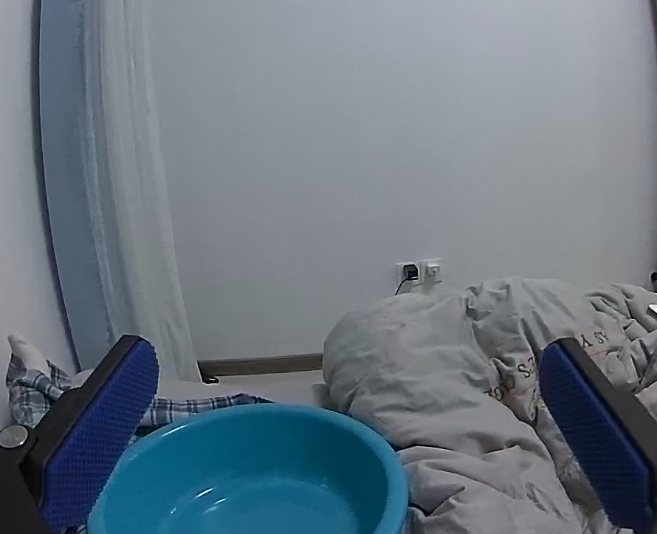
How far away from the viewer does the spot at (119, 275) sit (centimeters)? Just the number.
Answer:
100.4
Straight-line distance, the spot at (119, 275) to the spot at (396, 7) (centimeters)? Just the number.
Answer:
121.8
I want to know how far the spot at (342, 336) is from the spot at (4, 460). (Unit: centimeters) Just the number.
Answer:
68.6
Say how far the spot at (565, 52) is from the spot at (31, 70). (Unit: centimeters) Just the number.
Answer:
175.9
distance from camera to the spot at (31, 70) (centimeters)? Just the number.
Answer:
84.4
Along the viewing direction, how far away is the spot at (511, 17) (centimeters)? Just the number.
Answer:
137.2
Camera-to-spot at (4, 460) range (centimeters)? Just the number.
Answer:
6.5
